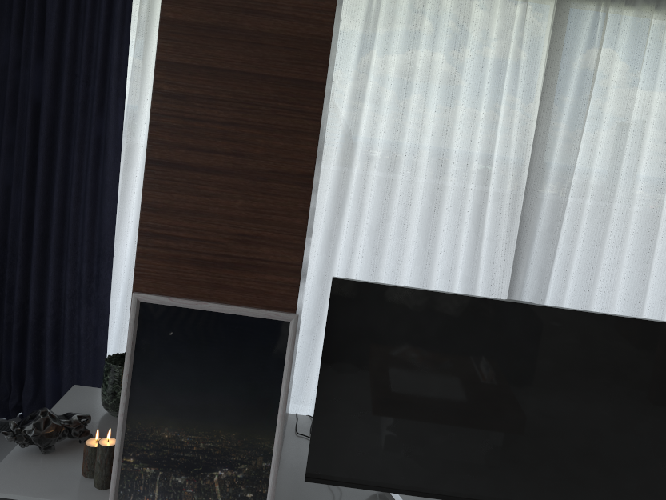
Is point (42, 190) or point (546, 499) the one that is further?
point (42, 190)

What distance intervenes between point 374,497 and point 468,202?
5.32 ft

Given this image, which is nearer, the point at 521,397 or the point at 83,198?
the point at 521,397

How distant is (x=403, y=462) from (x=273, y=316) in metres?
0.71

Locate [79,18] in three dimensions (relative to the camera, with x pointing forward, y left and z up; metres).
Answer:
(3.37, 1.23, 1.13)

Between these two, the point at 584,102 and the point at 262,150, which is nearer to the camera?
the point at 262,150

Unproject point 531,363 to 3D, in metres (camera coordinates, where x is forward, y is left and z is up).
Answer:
(2.33, -0.64, -0.37)

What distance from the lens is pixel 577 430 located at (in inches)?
93.5

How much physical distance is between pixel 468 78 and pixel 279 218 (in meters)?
1.81

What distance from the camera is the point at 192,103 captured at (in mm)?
2023

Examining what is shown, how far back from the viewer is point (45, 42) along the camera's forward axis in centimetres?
333

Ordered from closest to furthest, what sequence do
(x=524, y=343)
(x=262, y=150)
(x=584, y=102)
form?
(x=262, y=150) → (x=524, y=343) → (x=584, y=102)

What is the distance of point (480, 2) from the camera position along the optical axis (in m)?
3.40

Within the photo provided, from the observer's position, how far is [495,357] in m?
2.33

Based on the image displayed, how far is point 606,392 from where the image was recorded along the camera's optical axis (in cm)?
235

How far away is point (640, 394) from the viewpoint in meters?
2.35

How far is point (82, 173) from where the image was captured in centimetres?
351

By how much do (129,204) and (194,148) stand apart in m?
1.71

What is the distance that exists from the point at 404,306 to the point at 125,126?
1.91 metres

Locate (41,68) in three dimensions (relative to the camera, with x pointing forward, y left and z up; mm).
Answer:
(3430, 1435, 894)

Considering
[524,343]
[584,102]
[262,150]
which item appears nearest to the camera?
[262,150]

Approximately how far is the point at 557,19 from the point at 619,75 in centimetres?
42

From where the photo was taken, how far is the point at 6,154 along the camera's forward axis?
11.4ft
